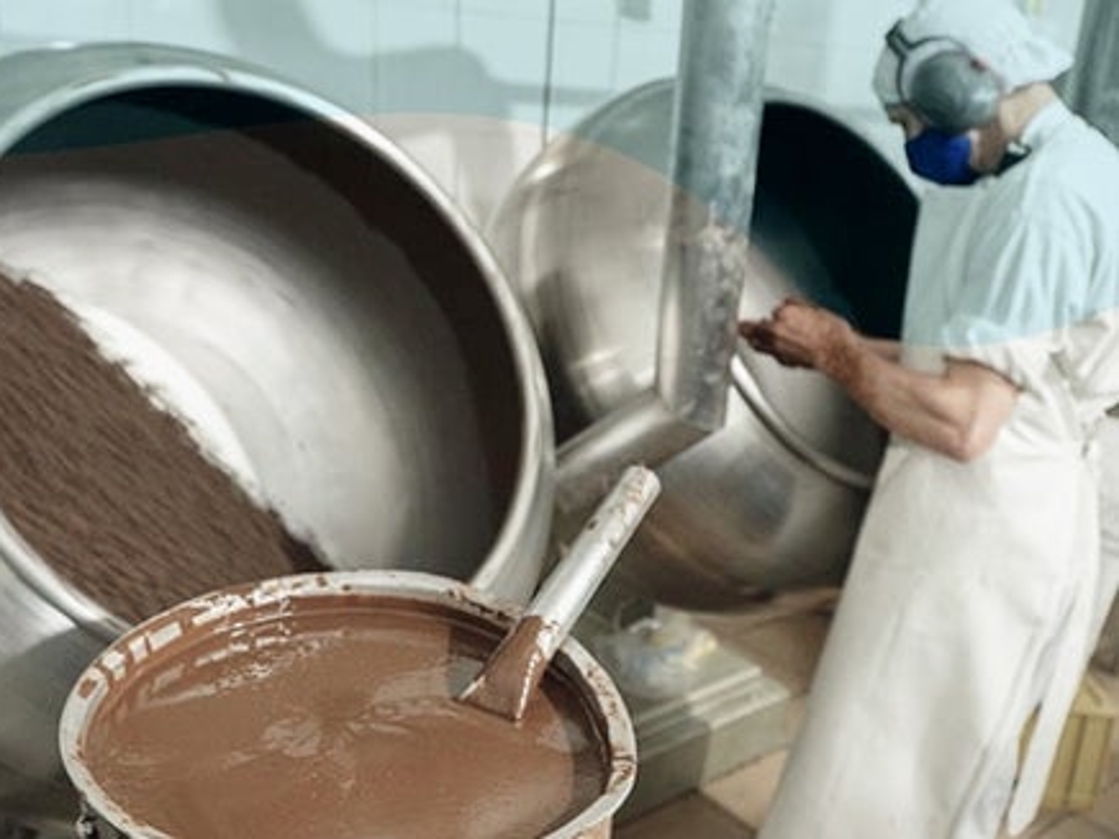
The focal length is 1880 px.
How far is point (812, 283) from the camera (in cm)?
351.6
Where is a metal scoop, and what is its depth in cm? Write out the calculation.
Position in the image: (560, 599)
Edge pixels: (486, 709), (648, 470)
Size in the image = √((648 - 486)² + (709 - 470)²) = 289 px
True size ≈ 31.1 cm
Distance = focal length × true size / size in the image = 1880 × 31.1 / 289 = 202.3 cm
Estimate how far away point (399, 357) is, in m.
2.684
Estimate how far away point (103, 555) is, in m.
2.215
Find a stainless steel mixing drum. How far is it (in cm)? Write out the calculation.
Position in the image: (773, 411)
Edge pixels: (655, 83), (784, 586)
Size in the image = √((784 - 655)² + (586 - 83)²) = 519 px
True size ≈ 83.7 cm
Distance = focal length × true size / size in the image = 1880 × 83.7 / 519 = 303.2 cm
